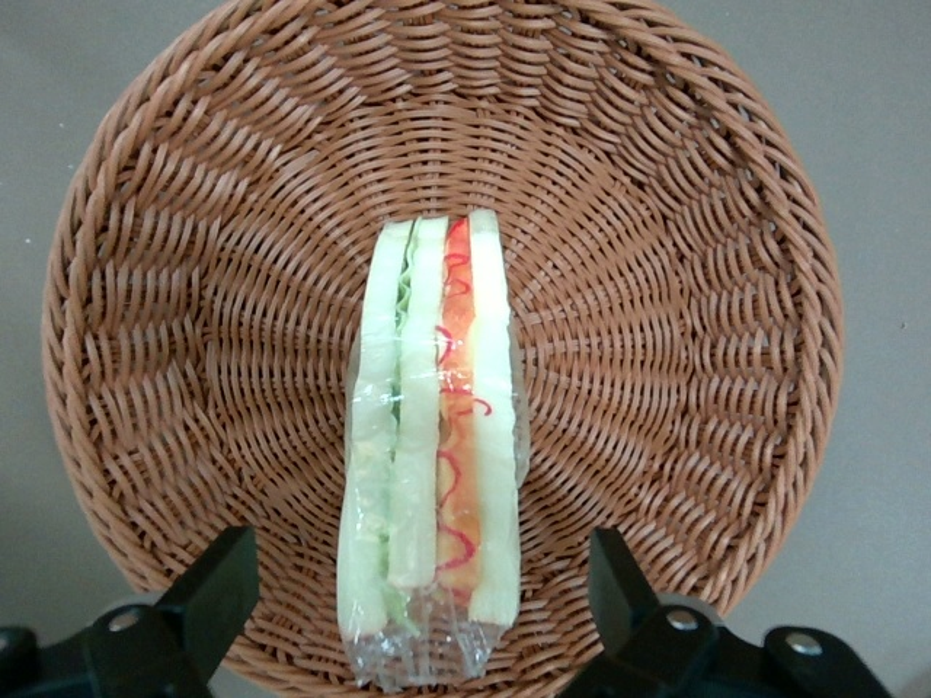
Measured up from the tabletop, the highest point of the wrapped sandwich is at 5.2 in.
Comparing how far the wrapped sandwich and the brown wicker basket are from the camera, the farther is the brown wicker basket.
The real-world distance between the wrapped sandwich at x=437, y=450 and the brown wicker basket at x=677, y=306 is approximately 5.6 in.
